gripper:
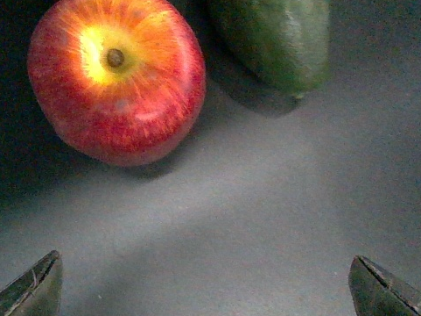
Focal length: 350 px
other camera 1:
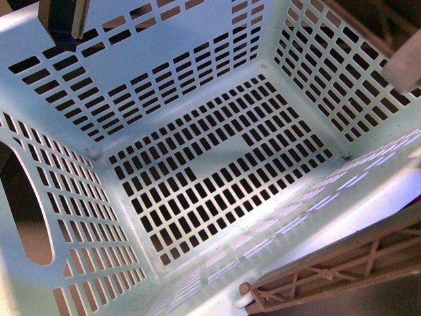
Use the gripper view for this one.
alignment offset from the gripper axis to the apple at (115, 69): Left by 1.2 inches; up by 1.7 inches.
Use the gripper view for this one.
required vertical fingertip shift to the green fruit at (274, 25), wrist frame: Up by 2.2 inches.
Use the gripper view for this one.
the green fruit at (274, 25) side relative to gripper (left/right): Right.
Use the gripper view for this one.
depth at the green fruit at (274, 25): 6.2 inches.
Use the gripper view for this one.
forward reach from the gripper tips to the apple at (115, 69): 2.4 inches.
